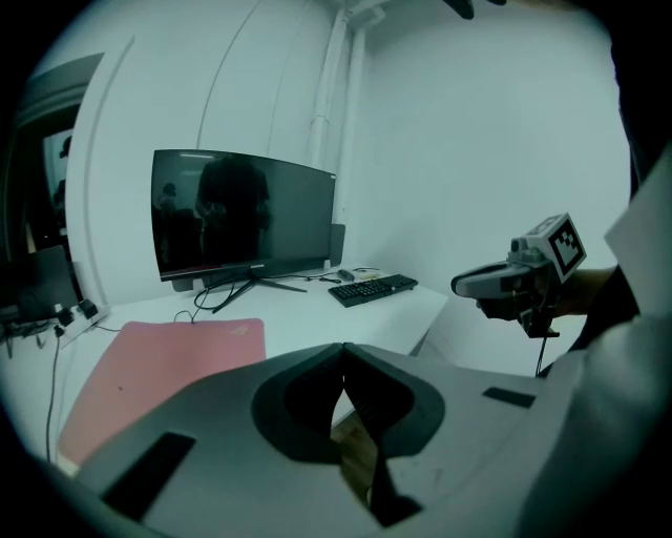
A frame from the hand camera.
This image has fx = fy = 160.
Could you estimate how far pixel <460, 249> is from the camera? The camera is 64.4 centimetres from pixel <460, 249>.
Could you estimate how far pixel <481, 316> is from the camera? The camera is 59.2 centimetres from pixel <481, 316>.
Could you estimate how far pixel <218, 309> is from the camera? The camera is 41.5 centimetres from pixel <218, 309>.
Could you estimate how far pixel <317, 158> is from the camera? The camera is 68.1 centimetres from pixel <317, 158>.
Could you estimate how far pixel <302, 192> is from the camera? The camera is 54.4 centimetres from pixel <302, 192>.
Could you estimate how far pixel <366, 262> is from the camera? The camera is 107.5 centimetres from pixel <366, 262>.
